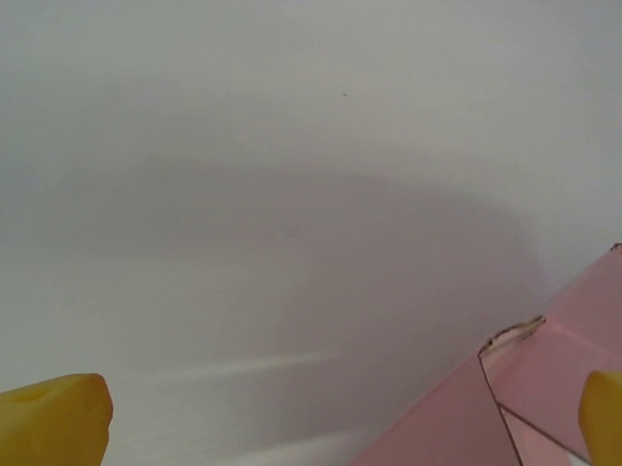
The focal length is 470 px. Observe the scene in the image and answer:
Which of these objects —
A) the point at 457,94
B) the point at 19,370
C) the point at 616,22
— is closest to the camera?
the point at 19,370

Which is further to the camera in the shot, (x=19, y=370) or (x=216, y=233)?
(x=216, y=233)

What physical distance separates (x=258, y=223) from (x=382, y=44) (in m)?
0.21

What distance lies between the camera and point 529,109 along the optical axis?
445 mm

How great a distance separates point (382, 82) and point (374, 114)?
3.6 centimetres

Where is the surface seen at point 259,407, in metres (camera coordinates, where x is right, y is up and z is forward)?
(-0.029, -0.098, 0.265)

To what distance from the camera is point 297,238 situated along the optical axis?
309 millimetres

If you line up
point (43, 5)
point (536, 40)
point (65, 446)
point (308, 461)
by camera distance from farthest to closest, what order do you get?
point (536, 40) > point (43, 5) > point (308, 461) > point (65, 446)

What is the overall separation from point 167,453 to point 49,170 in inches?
6.58

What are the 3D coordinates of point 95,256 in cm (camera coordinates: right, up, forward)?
(-11.8, -1.3, 26.2)

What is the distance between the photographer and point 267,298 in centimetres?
28.8

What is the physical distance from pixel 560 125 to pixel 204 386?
410 mm

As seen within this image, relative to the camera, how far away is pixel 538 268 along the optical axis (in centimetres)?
37.7

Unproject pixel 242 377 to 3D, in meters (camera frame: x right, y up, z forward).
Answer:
(-0.038, -0.082, 0.267)

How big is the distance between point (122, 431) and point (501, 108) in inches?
15.62

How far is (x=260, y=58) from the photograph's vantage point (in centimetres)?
34.9

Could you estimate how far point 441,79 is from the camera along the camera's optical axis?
16.29 inches

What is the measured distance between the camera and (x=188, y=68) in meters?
0.32

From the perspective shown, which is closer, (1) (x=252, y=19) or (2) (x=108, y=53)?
(2) (x=108, y=53)

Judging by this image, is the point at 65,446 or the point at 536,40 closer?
the point at 65,446

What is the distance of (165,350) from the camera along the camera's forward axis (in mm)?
258

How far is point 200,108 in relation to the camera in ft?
1.04

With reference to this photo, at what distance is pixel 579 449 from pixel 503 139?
336 millimetres
